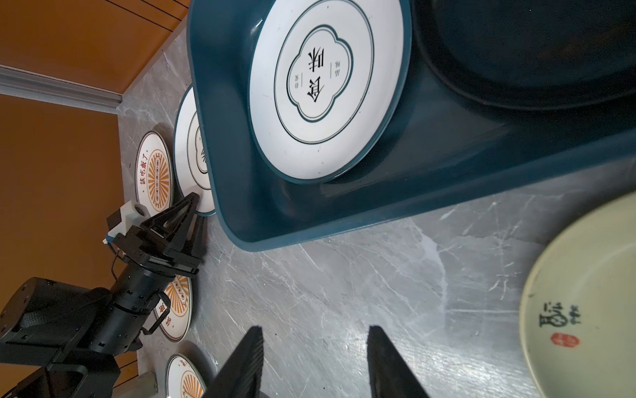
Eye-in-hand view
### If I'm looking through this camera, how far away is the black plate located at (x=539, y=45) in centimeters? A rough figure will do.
About 13 cm.

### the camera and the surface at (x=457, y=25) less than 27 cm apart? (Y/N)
Y.

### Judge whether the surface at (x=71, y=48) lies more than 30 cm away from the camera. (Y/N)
Y.

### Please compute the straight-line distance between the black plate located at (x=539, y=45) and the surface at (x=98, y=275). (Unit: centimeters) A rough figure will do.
About 84 cm.

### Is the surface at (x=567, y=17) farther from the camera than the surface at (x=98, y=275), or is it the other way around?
The surface at (x=98, y=275).

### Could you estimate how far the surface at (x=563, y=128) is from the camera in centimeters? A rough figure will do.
About 13 cm.

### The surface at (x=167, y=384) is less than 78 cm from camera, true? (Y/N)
Y.

